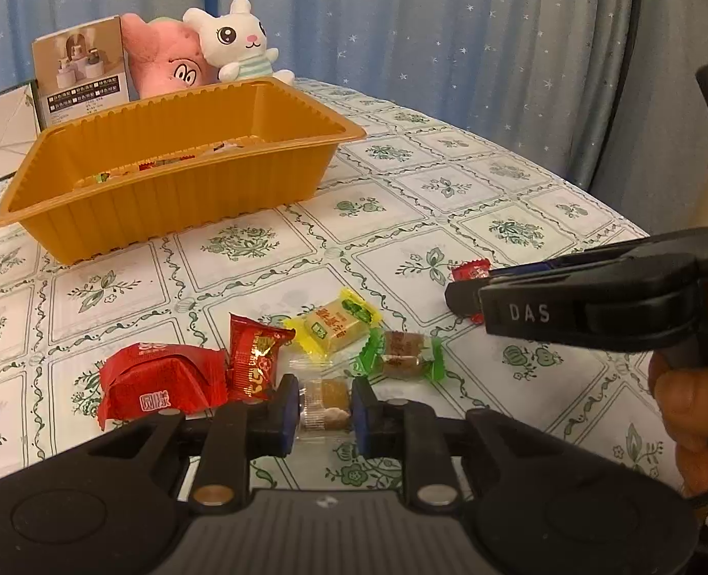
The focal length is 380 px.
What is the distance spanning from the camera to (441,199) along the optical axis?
327 mm

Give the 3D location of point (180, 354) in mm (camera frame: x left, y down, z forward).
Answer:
(75, 29, 153)

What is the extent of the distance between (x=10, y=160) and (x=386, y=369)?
22.02 inches

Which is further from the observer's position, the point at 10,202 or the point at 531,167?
the point at 531,167

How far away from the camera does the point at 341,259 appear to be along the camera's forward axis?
9.83 inches

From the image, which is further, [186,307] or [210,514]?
[186,307]

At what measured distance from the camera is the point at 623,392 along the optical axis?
17.7 centimetres

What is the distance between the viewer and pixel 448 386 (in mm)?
180

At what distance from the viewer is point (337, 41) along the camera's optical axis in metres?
0.759

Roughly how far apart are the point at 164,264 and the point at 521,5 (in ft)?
3.757

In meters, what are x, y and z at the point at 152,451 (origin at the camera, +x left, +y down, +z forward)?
(0.042, 0.035, 0.068)

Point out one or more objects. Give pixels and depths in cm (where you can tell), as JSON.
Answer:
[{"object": "clear-wrapped candy", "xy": [325, 405]}, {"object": "orange tray", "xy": [141, 210], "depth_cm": 22.8}]

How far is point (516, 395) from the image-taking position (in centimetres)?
17.7

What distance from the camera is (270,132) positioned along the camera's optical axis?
0.384 m

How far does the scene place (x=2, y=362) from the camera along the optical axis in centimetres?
15.6

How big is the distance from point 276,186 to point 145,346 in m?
0.165

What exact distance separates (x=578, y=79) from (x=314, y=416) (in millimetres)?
1220

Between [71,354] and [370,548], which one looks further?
[71,354]
